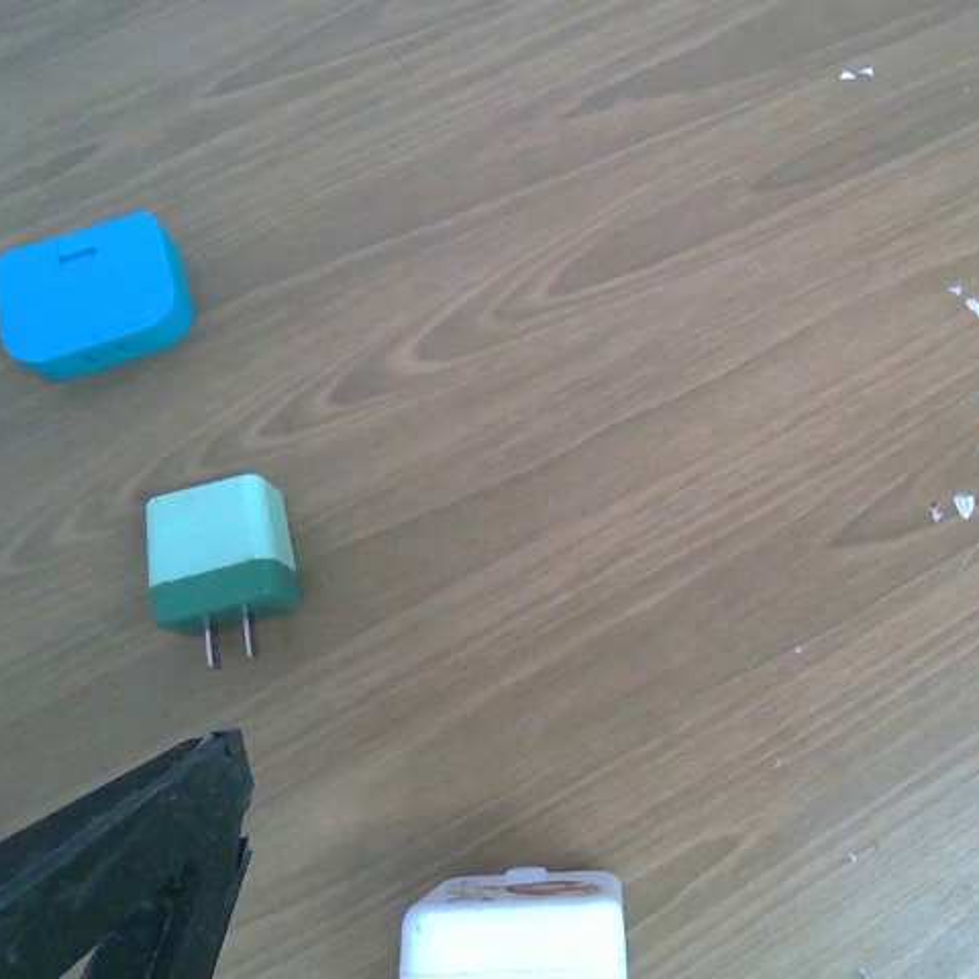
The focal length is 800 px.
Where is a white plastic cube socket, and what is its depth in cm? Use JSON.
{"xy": [529, 922], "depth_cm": 19.6}
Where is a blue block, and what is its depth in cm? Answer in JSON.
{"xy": [90, 300], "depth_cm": 29.8}
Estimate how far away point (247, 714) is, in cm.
26.8
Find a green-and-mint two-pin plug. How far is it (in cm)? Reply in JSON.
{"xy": [221, 565], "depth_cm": 25.6}
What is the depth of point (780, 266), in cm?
32.2
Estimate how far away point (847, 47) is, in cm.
35.8
